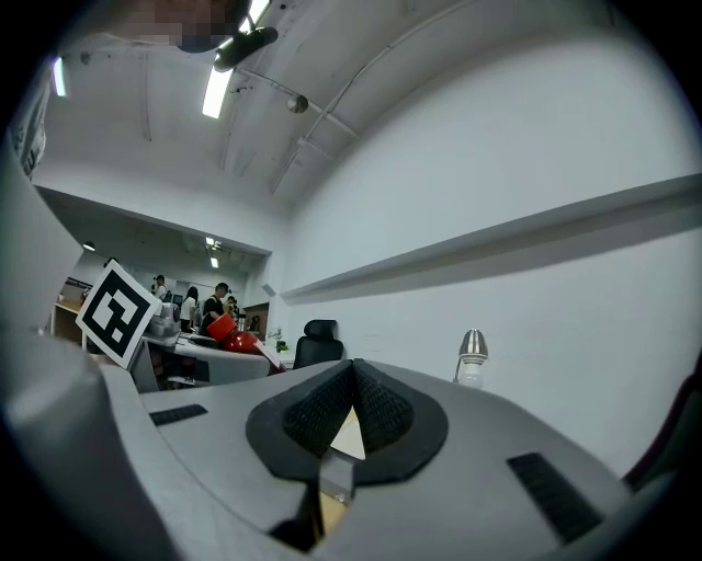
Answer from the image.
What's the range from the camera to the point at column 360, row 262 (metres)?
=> 1.06 meters
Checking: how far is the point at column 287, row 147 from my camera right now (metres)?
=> 1.88 meters
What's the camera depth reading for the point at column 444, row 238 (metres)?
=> 0.66 meters
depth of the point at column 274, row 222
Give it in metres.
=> 2.52 meters
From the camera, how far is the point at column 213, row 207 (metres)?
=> 1.92 meters
